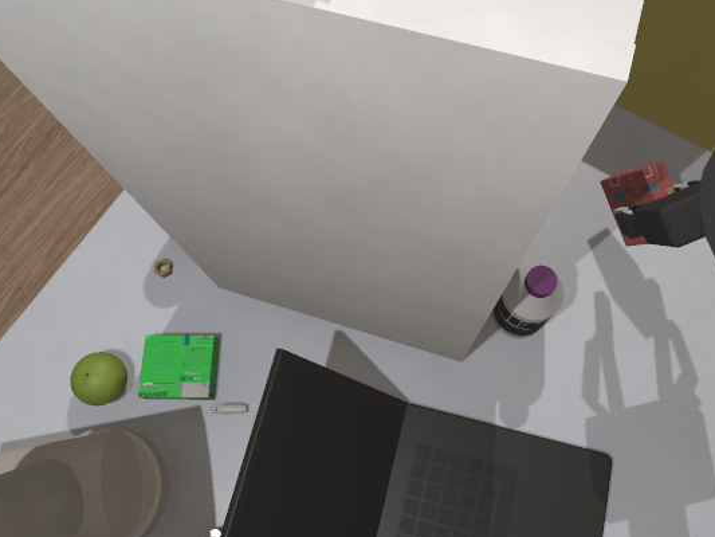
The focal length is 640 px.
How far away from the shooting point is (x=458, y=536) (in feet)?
2.20

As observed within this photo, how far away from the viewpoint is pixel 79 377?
70.3 cm

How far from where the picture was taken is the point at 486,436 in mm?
700

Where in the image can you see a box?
[179, 368]

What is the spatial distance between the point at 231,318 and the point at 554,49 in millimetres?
615

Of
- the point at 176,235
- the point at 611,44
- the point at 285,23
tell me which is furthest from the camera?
the point at 176,235

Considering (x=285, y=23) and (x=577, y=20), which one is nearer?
(x=577, y=20)

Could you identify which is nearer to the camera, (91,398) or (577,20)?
(577,20)

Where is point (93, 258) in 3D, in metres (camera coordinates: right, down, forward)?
(-0.331, -0.013, 0.804)

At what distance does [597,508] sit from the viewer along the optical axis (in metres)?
0.67

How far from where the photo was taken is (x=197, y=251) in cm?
63.5

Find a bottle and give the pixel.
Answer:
(527, 301)

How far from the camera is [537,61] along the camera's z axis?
21.0 centimetres

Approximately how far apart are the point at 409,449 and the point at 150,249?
1.311ft

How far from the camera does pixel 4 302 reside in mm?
1631

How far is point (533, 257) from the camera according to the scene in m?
0.77

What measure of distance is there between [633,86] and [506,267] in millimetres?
571

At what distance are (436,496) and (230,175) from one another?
1.455 ft

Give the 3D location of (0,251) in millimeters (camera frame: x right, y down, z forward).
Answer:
(-928, -44, 1675)
